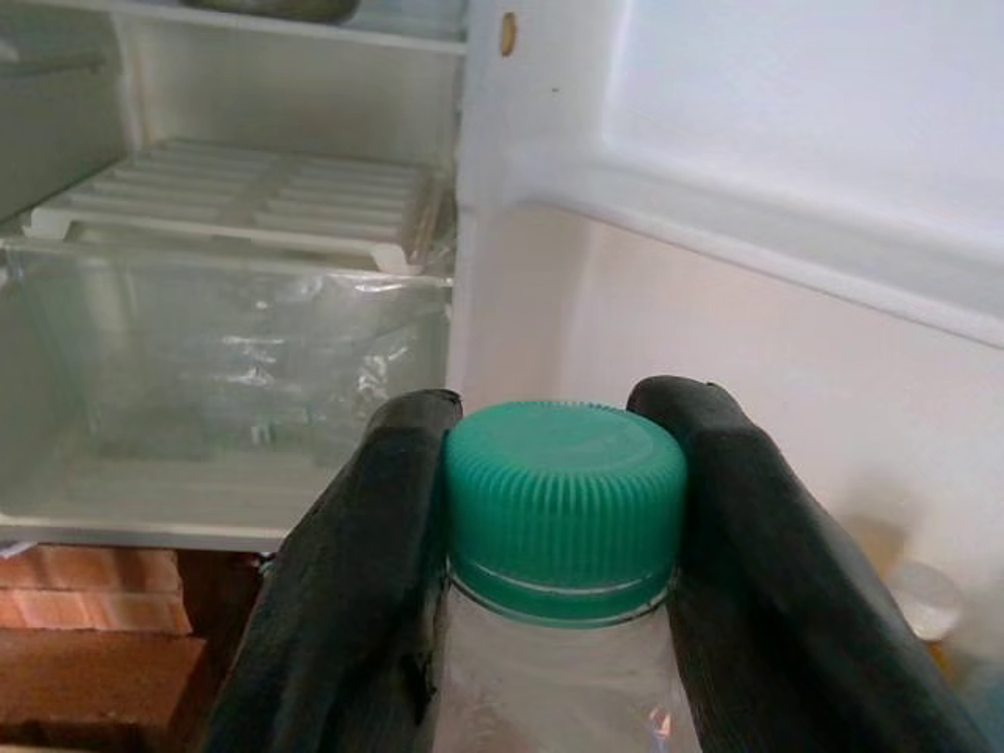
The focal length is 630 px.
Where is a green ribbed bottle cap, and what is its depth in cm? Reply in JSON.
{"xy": [567, 490], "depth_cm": 6.7}
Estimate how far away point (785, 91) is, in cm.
24.4
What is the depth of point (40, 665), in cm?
66.6
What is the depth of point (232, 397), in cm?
62.6
